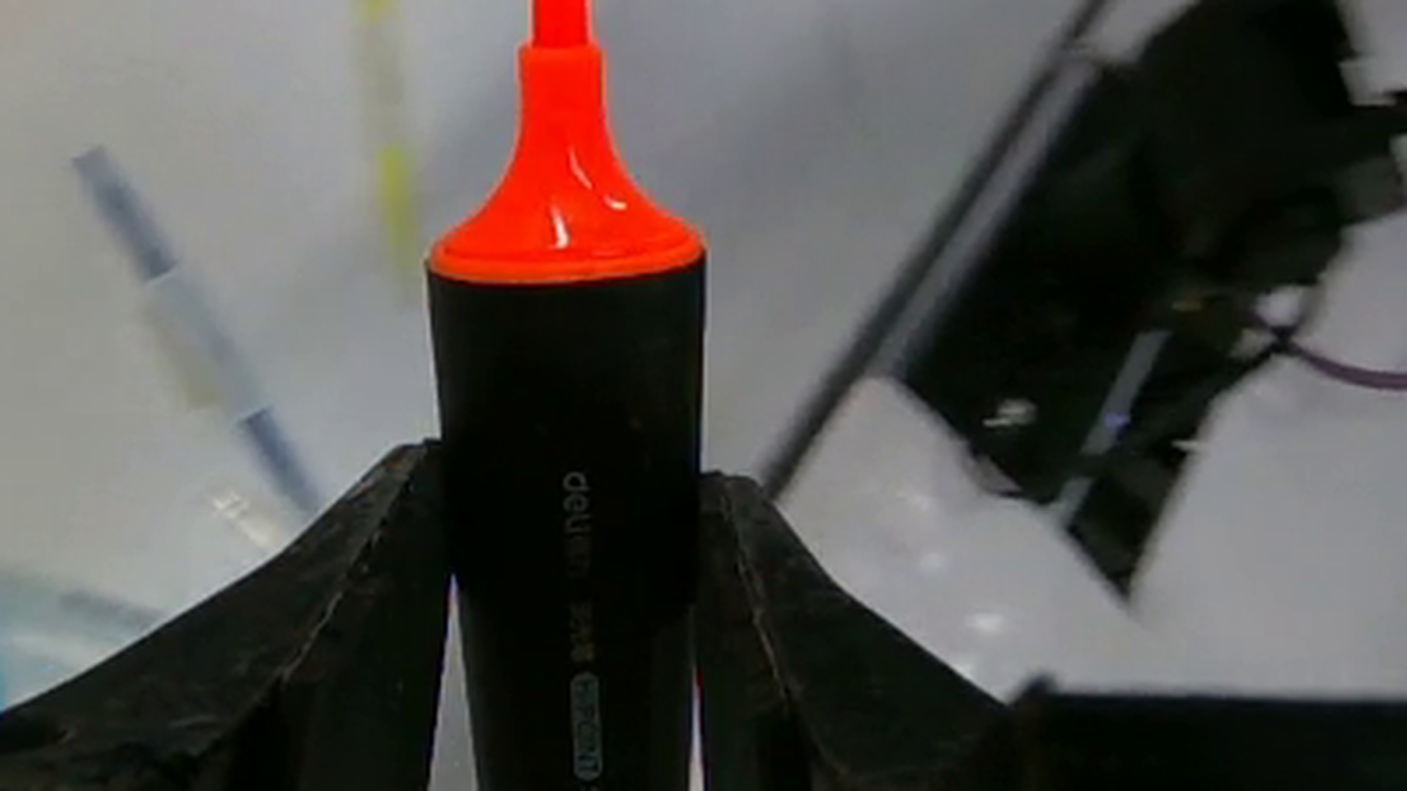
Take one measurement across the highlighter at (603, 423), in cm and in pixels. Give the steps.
Real size ≈ 2.6 cm
Edge pixels: (442, 423), (698, 423)
Size in the image = 698 − 442 = 256 px
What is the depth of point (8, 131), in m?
0.396
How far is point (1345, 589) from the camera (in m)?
0.526
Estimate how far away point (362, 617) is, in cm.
9.6
